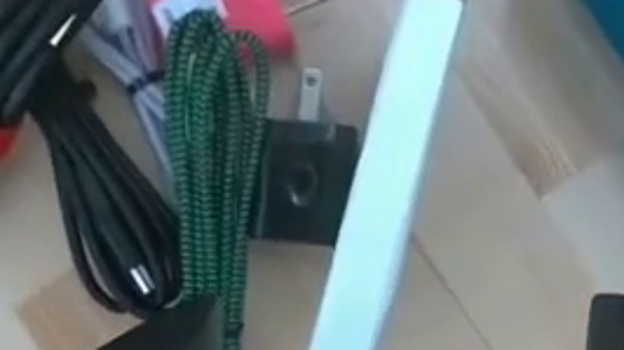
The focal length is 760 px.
**Where along the depth axis is the spot at 172,245, counting from the camera? Use inches.**
9.9

**Please report the distance between the lens and the spot at 73,59. Use inches.**
10.6

**I want to know how far the spot at 144,261 is from the spot at 76,198. Use inches.**
1.2

**Of the spot at 76,198 and the spot at 451,12, which sits deeper in the scene?**
spot at 76,198

**What is the depth value of the spot at 228,313? Use inches.**
9.6

**Is the spot at 547,334 nearer than 7 inches to the camera or not? Return a boolean.**
false

